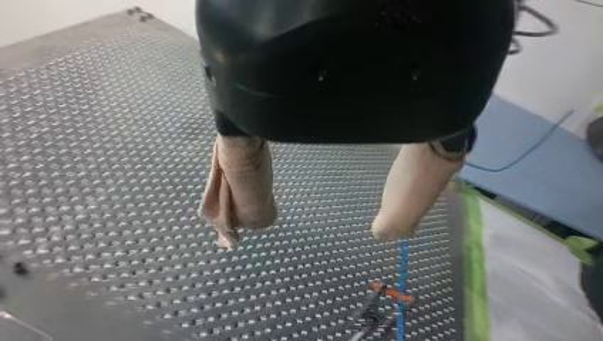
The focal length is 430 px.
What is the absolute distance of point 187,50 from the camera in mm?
904

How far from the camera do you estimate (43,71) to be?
0.65 meters

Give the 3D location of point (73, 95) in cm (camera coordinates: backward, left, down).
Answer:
(-63.5, 34.1, -12.9)

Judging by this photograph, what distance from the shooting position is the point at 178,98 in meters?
0.75

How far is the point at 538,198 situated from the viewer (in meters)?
1.01

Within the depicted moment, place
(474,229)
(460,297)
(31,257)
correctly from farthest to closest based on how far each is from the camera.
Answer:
(474,229) > (460,297) > (31,257)

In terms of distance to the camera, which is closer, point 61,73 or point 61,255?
point 61,255

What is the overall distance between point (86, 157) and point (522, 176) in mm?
957

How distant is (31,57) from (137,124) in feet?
0.64

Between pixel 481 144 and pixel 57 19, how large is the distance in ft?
3.22

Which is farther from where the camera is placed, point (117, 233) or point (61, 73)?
point (61, 73)

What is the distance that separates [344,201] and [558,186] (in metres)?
0.66

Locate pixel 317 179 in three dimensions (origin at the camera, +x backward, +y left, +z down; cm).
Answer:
(-74.2, -2.0, -0.7)

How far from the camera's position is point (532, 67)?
1.40 m

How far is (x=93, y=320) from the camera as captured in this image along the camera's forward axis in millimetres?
401

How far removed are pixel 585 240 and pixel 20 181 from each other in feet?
3.59

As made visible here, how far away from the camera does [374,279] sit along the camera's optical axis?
1.997 ft

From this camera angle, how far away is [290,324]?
49.0cm

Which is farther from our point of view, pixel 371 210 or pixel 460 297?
pixel 371 210

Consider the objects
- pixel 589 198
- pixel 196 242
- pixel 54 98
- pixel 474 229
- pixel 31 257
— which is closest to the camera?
pixel 31 257

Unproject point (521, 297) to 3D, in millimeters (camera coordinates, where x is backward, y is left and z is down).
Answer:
(-743, -368, 195)

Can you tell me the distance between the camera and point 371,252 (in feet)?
2.14

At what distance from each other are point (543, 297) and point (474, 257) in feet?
0.50
